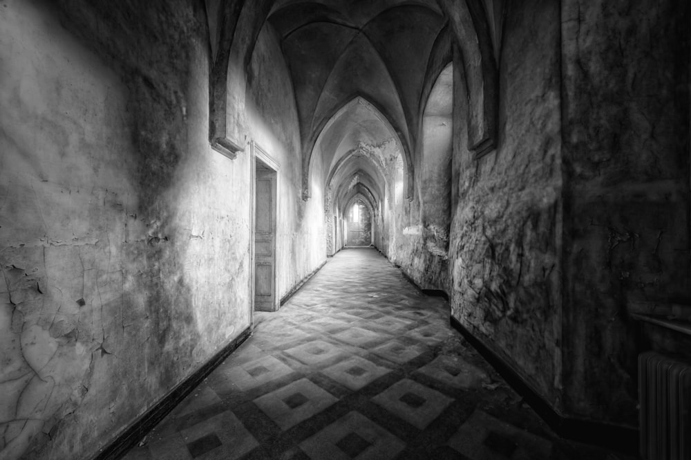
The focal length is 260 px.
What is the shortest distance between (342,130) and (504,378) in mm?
9345

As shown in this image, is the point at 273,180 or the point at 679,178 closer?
the point at 679,178

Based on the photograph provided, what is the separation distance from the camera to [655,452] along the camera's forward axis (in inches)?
55.3

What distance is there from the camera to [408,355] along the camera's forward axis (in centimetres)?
284

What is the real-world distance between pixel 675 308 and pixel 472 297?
5.84ft

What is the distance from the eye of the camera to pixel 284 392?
7.17ft

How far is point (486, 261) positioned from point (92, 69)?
11.7ft

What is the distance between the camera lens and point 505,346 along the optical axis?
8.02ft

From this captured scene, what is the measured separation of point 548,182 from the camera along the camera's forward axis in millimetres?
1927

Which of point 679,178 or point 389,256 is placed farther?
point 389,256

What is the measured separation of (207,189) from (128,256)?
1.10m

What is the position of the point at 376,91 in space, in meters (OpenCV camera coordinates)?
(0.83, -3.65, 6.92)

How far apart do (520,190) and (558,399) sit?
1.58 metres

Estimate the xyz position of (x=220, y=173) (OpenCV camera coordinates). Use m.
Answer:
(-1.39, -0.62, 2.90)

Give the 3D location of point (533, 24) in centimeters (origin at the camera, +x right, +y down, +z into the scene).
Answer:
(154, -168, 215)

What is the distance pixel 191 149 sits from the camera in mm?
2402

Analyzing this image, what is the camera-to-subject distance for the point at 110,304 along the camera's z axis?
1.60 meters

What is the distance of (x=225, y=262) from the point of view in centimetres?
299

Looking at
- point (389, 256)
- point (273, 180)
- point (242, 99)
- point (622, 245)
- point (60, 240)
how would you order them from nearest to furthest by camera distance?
1. point (60, 240)
2. point (622, 245)
3. point (242, 99)
4. point (273, 180)
5. point (389, 256)

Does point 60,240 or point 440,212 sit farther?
point 440,212

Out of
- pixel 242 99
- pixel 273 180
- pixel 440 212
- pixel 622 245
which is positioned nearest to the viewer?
pixel 622 245

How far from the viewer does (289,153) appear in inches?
231

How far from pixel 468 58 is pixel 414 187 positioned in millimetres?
4168
